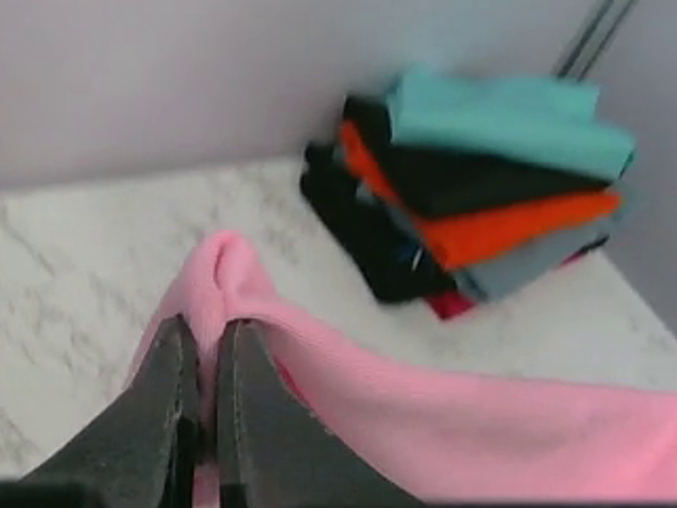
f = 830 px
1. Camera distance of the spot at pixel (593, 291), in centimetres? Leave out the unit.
95
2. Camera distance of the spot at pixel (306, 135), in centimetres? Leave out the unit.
88
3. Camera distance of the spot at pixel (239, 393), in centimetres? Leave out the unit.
10
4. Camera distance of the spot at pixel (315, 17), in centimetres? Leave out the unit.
76
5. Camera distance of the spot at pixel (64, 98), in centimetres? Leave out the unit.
68
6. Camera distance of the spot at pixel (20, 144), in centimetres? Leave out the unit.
70
